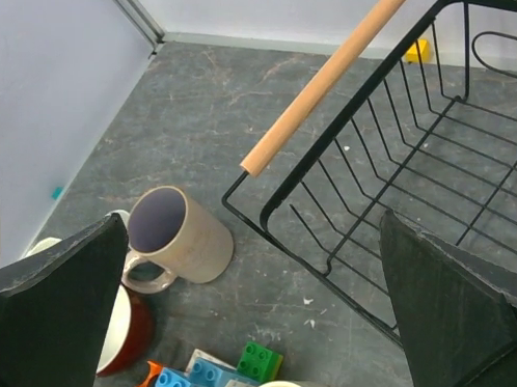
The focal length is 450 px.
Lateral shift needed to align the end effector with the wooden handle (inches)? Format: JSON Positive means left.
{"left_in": -3.0}
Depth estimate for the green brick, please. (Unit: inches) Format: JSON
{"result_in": 18.0}
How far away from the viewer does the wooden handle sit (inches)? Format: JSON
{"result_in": 15.5}
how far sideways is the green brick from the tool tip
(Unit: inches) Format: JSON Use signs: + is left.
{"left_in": -0.2}
